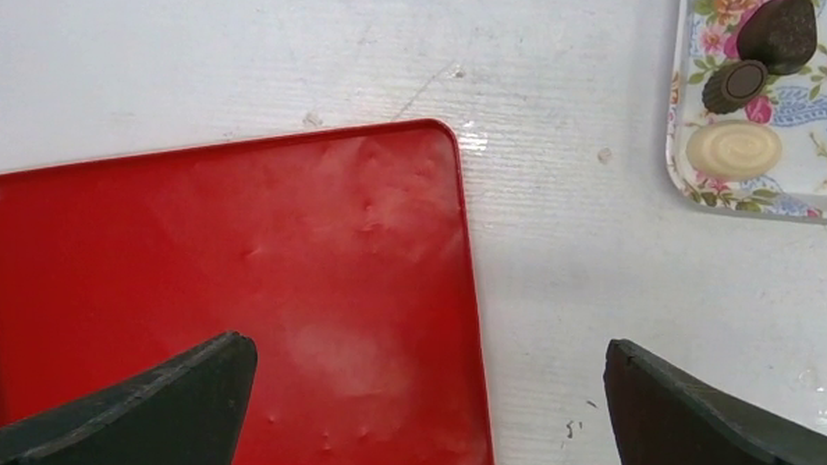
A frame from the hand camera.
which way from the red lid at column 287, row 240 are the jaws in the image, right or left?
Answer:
right
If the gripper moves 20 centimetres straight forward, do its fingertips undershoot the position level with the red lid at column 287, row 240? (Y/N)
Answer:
N.
